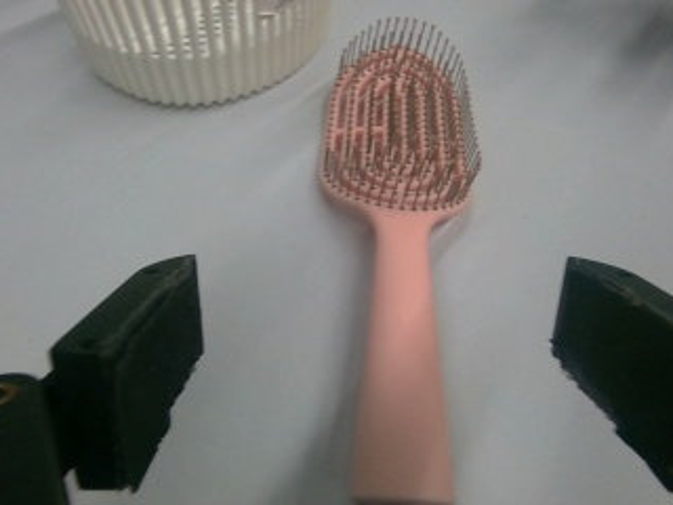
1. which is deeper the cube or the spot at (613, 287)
The camera can't see the cube from here.
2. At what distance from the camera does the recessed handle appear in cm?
I can't spot any recessed handle.
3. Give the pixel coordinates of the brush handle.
(404, 348)
